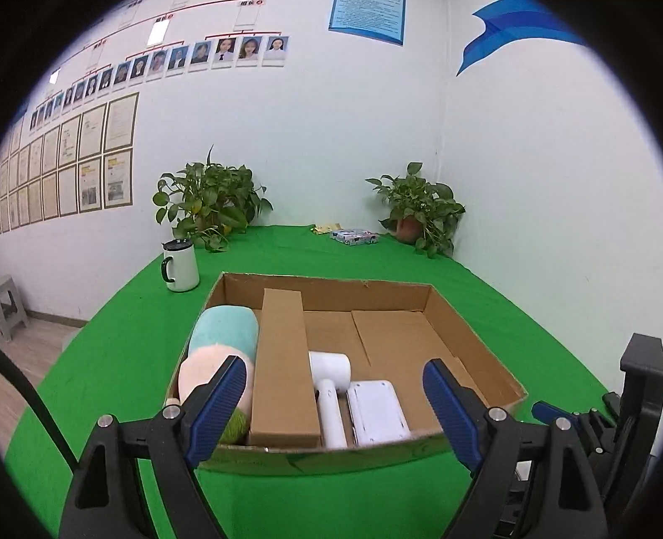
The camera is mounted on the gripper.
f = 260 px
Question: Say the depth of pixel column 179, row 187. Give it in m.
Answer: 1.008

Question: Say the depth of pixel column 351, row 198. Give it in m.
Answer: 1.375

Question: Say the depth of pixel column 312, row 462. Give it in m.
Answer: 0.197

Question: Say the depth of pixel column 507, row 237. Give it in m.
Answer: 0.814

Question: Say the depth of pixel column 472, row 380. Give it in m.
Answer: 0.374

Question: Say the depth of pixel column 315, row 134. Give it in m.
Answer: 1.221

